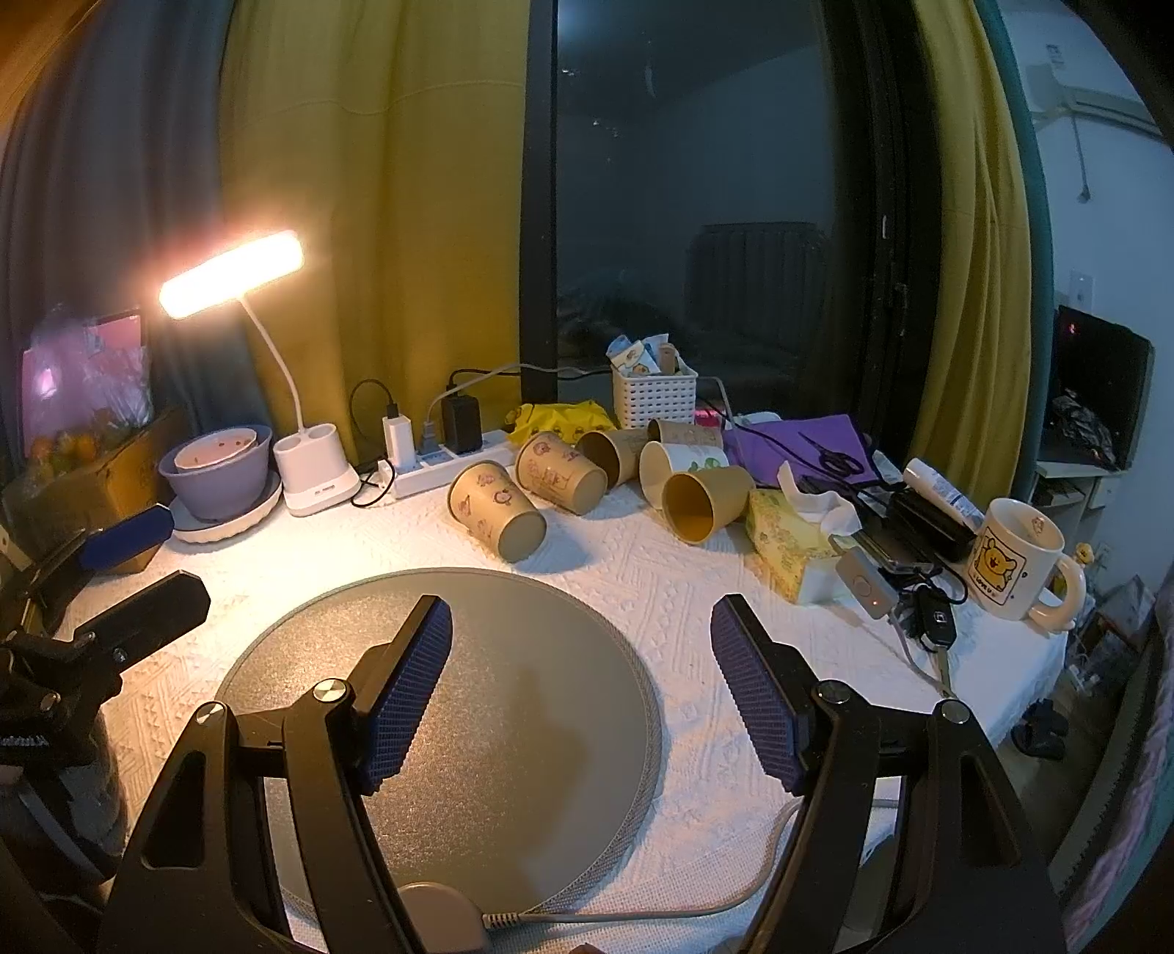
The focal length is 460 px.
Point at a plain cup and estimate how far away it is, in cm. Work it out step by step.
Position in the image: (486, 501)
Endpoints: (460, 473), (536, 549)
Span in the image = sqrt((536 - 460)^2 + (549 - 473)^2) = 107 px
Physical span: about 10.1 cm
Depth = focal length * physical span / span in the image = 460 * 10.1 / 107 = 43.4 cm
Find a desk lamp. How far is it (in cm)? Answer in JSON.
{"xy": [315, 472], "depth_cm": 49.4}
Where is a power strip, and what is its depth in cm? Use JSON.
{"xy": [438, 468], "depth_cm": 53.0}
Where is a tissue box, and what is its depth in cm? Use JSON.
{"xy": [800, 558], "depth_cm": 32.9}
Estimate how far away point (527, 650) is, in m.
0.303
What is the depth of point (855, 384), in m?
0.971
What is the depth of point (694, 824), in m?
0.192
